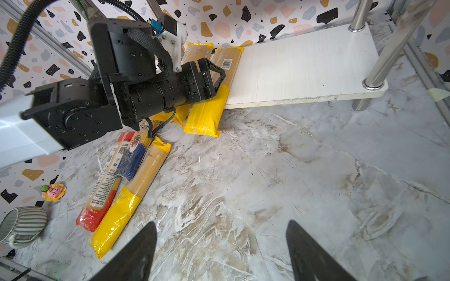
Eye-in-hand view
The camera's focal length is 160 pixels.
Prompt: Sighting down the gripper, is the yellow bag at pixel column 204, row 119 within 4 centimeters of that line? Return a boolean.
Response: false

Prompt: How far ahead along the tool axis is the yellow bag at pixel column 204, row 119 from the TCP, in centimetres? Leave out the unit.
Response: 27.6

